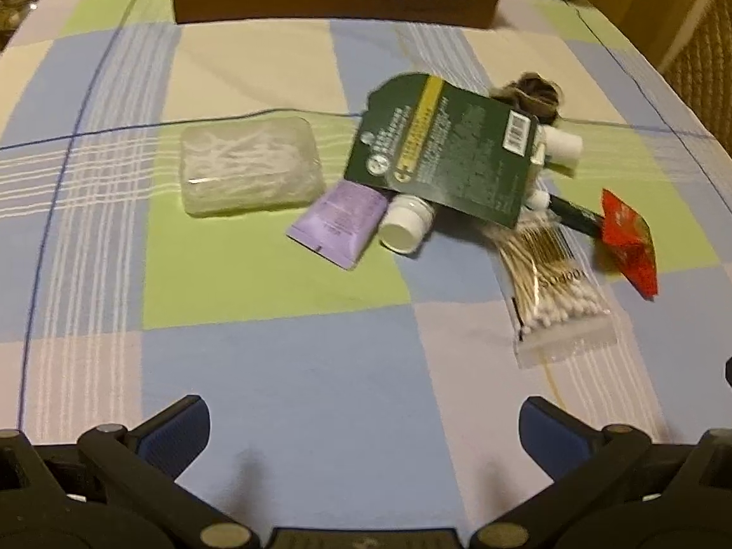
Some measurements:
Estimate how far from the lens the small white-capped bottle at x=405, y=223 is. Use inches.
10.4

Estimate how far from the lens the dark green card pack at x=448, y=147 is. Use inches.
11.0

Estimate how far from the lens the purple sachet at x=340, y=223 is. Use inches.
10.8

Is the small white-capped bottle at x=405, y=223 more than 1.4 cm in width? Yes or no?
Yes.

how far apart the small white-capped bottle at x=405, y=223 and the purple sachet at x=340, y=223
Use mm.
39

